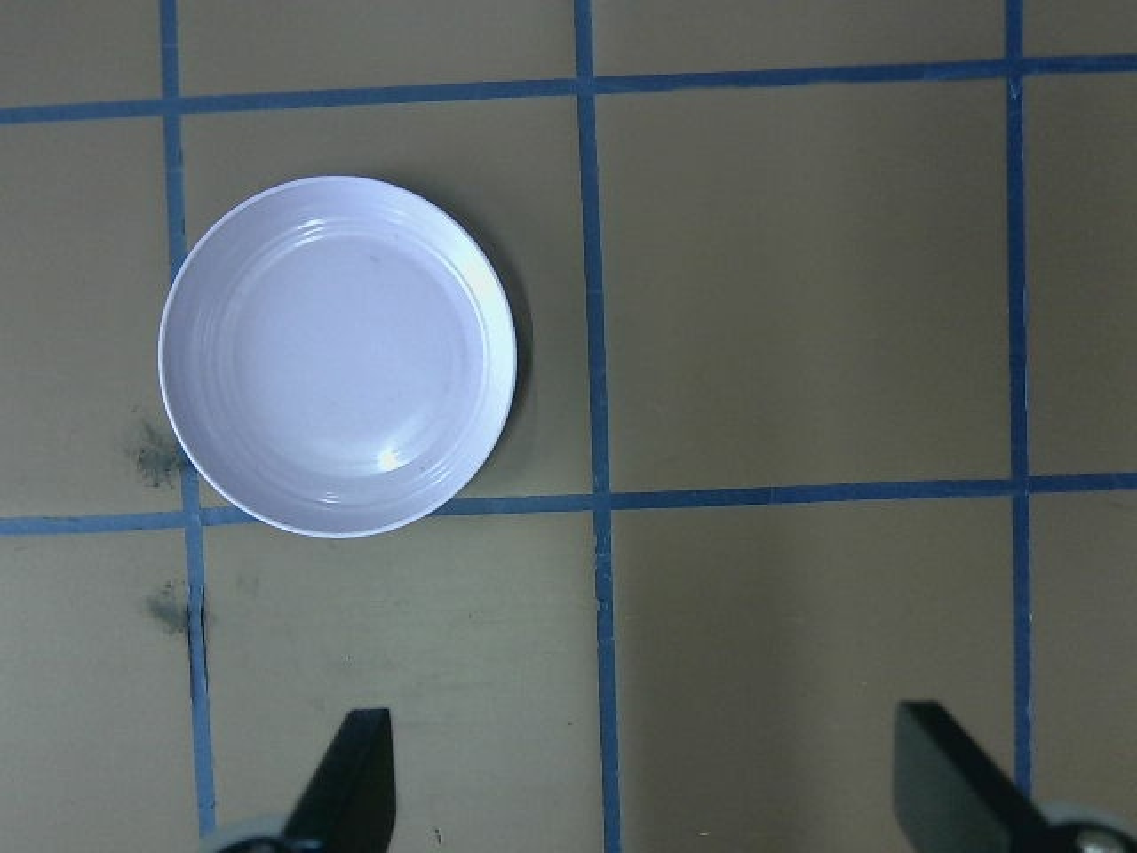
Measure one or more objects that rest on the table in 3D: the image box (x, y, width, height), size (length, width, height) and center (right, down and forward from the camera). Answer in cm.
1. white plate: [158, 176, 359, 362]; [19.4, 19.3, 2.1]; [-12.8, -3.8, 46.7] cm

